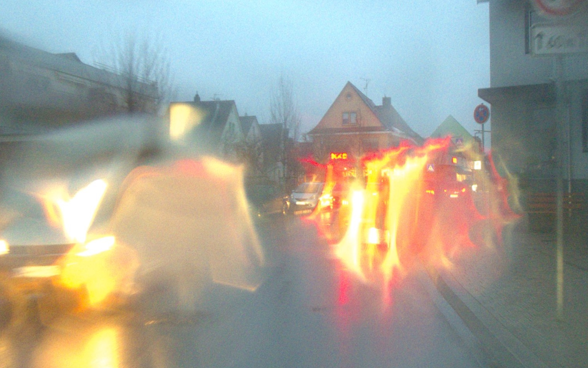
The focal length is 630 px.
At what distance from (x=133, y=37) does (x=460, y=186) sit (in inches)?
1187

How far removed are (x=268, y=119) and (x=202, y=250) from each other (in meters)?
21.4

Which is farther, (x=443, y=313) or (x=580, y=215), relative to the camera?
(x=580, y=215)

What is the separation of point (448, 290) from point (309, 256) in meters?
4.69

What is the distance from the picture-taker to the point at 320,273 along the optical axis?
10633mm

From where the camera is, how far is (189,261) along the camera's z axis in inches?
428

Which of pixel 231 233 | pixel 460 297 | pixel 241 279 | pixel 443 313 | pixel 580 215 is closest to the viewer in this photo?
pixel 443 313

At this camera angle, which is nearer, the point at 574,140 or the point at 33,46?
the point at 574,140

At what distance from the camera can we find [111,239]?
27.7 feet

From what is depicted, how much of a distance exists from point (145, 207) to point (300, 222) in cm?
2550

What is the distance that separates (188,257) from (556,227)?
10.6m

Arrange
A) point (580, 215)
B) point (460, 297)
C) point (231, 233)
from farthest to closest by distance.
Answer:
point (231, 233), point (580, 215), point (460, 297)

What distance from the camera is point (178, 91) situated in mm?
19100

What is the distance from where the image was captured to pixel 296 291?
29.5 feet

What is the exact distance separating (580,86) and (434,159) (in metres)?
50.7

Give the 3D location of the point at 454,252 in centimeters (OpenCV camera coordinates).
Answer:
(339, 138, 1314)

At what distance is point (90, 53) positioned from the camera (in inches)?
736

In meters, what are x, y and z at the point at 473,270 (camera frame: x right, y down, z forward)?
(3.04, 1.40, 10.55)

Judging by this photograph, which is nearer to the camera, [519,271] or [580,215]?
[519,271]

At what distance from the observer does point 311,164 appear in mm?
45723

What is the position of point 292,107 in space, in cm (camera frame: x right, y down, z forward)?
(-5, -380, 3244)

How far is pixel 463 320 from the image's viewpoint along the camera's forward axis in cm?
693

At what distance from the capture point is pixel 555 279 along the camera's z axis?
9262 mm
